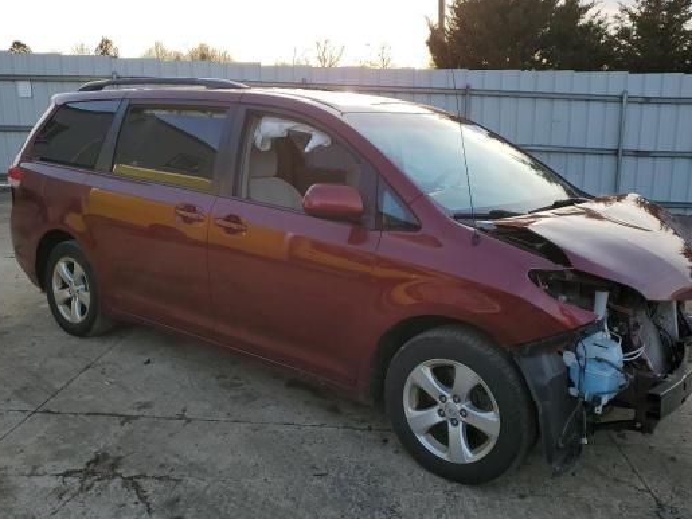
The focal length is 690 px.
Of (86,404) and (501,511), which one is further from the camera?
(86,404)

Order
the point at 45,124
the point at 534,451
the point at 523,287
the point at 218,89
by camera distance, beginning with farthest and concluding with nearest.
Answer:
1. the point at 45,124
2. the point at 218,89
3. the point at 534,451
4. the point at 523,287

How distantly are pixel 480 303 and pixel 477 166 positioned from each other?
1.22 meters

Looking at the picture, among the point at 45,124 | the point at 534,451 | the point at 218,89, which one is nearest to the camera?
the point at 534,451

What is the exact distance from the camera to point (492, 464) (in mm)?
3045

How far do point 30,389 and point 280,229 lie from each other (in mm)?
1939

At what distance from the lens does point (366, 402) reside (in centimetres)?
351

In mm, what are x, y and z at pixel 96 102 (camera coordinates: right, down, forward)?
(-1749, -1095, 4834)

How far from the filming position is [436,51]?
23.0 m

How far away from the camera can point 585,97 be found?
11.1 metres

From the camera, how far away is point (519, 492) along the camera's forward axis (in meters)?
3.15

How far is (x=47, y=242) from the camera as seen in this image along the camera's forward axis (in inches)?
198

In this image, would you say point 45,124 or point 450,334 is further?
point 45,124

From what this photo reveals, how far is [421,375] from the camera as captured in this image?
125 inches

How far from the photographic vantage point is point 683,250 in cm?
341

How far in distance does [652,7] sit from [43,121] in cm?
2173

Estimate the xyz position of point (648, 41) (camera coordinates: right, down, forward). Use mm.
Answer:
(9444, -6818, 21566)

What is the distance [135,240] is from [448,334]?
220cm

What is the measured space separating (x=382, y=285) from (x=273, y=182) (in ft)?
3.09

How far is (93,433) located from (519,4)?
21.2 metres

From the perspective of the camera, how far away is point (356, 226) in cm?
334

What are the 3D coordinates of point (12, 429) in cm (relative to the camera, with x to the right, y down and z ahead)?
(-178, 91, 366)
